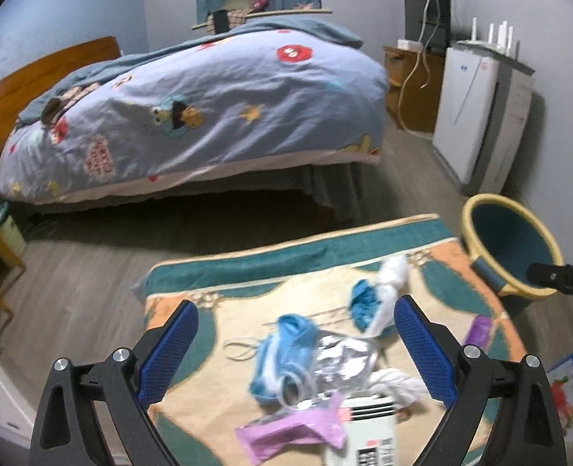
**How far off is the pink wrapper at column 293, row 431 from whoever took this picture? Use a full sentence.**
In camera coordinates, the pink wrapper at column 293, row 431 has a depth of 17.1 cm.

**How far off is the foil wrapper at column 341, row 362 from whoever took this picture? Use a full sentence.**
In camera coordinates, the foil wrapper at column 341, row 362 has a depth of 23.0 cm.

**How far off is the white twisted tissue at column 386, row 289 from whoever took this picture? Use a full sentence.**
In camera coordinates, the white twisted tissue at column 386, row 289 has a depth of 27.3 cm.

